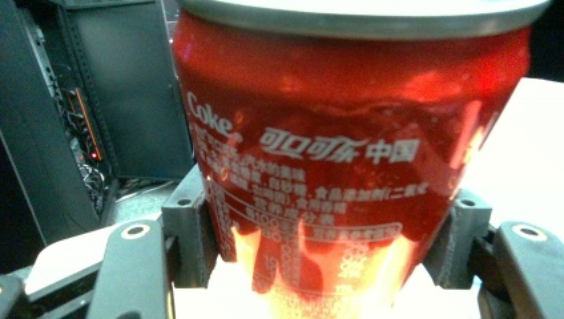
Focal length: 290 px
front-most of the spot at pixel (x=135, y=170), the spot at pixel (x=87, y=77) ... the spot at pixel (x=87, y=77)
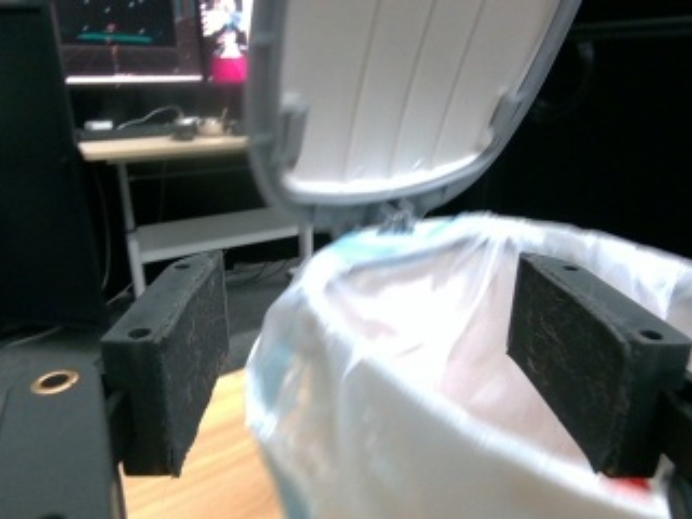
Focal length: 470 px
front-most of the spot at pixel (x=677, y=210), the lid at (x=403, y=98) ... the lid at (x=403, y=98)
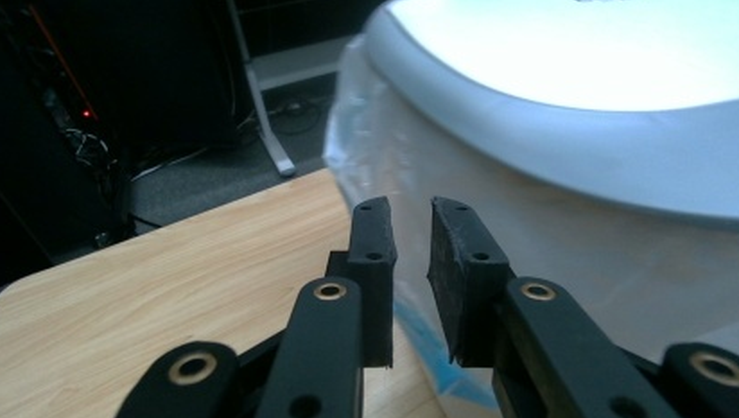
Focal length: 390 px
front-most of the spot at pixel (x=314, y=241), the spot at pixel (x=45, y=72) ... the spot at pixel (x=314, y=241)
